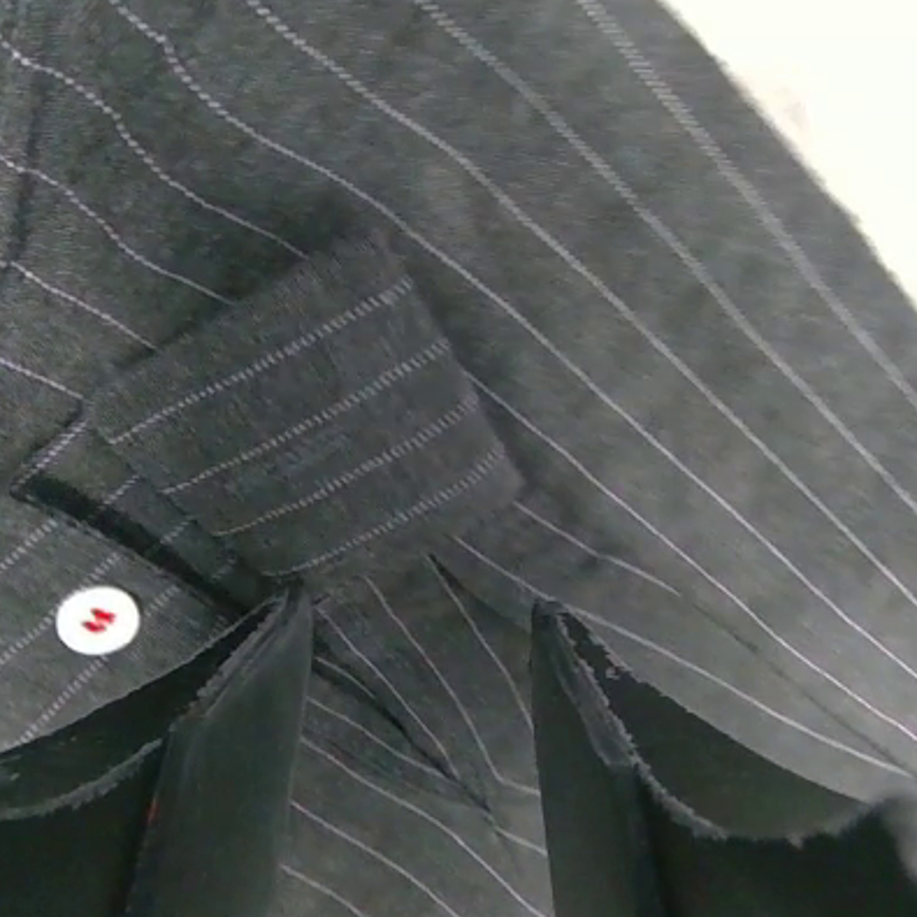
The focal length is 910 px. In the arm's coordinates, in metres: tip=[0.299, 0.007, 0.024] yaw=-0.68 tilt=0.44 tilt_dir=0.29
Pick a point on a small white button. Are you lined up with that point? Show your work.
Small white button: at (96, 621)
Where the gripper would land: (406, 583)
Error right in the image: about -0.049 m
Error up in the image: about 0.007 m (measured parallel to the ground, though from here the point appears below the landing spot)
Image right, in the arm's axes = (cos(yaw), sin(yaw)) = (cos(-0.68), sin(-0.68)) = (0.778, -0.629)
Image up, in the arm's axes = (-sin(yaw), cos(yaw)) = (0.629, 0.778)
Move = error right * image right + error up * image up = -0.049 * (0.778, -0.629) + 0.007 * (0.629, 0.778) = (-0.034, 0.036) m
Target = tip + move = (0.299, 0.007) + (-0.034, 0.036) = (0.265, 0.043) m
Length of the move = sqrt((-0.034)^2 + 0.036^2) = 0.050 m
Lined up (within 0.02 m)? 0.050 >= 0.02, so no
